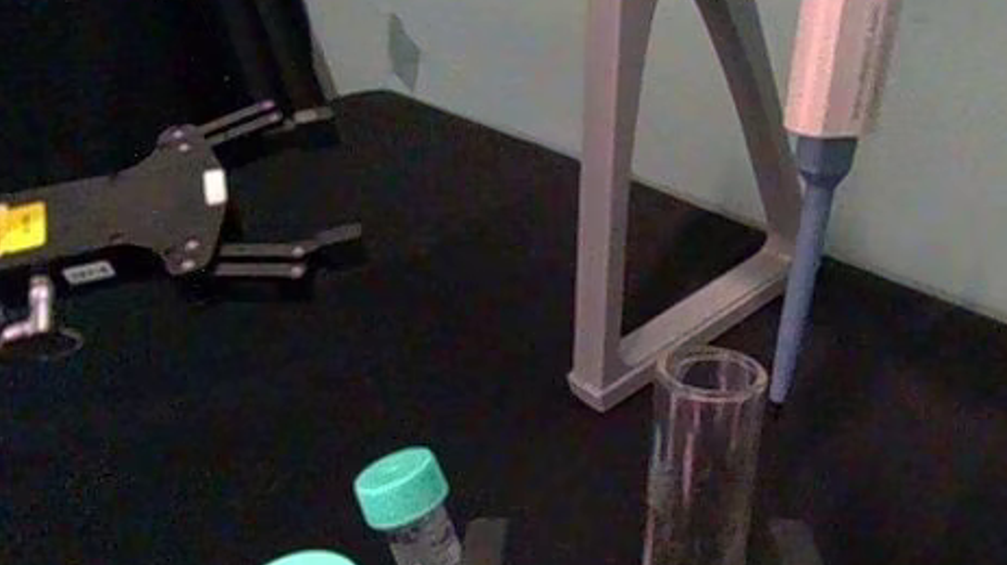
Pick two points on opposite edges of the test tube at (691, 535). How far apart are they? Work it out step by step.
True size ≈ 1.8 cm
Edge pixels: (645, 531), (747, 540)
Size in the image = sqrt((747 - 645)^2 + (540 - 531)^2) = 102 px
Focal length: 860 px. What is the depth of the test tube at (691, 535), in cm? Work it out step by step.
Distance from the camera = focal length * true size / size in the image = 860 * 1.8 / 102 = 15.2 cm
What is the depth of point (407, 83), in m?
0.836
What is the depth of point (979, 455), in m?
0.351
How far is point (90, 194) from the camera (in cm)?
35.8
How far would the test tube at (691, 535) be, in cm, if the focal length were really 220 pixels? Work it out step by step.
Distance from the camera = focal length * true size / size in the image = 220 * 1.8 / 102 = 3.9 cm
